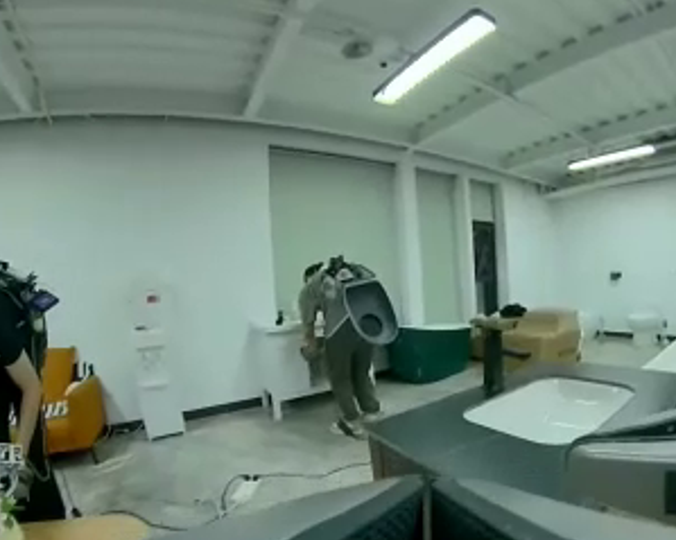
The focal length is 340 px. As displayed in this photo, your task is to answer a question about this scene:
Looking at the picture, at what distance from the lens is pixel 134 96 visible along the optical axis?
2.703 meters

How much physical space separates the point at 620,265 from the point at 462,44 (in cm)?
408.2

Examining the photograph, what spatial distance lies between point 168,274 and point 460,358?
117.90 inches

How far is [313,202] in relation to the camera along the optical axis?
3.596 m

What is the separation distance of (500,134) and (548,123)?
598mm

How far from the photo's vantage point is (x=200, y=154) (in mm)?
3078

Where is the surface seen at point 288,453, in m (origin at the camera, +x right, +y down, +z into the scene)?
(-0.368, 1.179, 2.080)

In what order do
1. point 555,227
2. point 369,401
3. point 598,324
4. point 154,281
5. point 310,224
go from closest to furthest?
point 369,401
point 154,281
point 310,224
point 598,324
point 555,227

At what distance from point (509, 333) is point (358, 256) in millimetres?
1878

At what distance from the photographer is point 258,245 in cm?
323.5

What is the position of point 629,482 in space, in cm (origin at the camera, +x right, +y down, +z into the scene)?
(11.0, 8.3, 8.5)

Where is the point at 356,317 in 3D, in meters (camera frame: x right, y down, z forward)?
(0.113, 0.310, 2.239)

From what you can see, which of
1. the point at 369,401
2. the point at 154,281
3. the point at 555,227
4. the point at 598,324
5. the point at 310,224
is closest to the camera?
the point at 369,401

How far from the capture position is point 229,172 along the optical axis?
125.06 inches

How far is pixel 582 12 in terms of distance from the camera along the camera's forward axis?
64.54 inches

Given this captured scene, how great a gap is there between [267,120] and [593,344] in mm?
4745

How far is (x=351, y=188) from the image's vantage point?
3810mm

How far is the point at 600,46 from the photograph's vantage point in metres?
1.775

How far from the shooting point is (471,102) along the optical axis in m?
2.996

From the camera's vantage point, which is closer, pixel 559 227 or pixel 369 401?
pixel 369 401

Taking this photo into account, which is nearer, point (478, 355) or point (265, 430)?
point (265, 430)

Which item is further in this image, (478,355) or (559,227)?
(559,227)

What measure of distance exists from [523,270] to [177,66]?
4745mm
